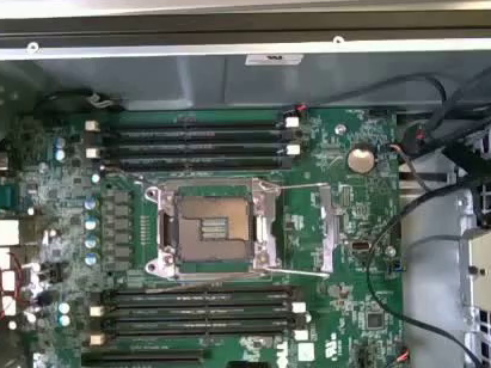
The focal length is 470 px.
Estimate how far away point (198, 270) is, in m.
0.358
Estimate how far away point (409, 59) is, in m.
0.248
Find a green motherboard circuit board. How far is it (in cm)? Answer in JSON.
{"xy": [197, 240], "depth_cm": 35.8}
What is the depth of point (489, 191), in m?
0.344
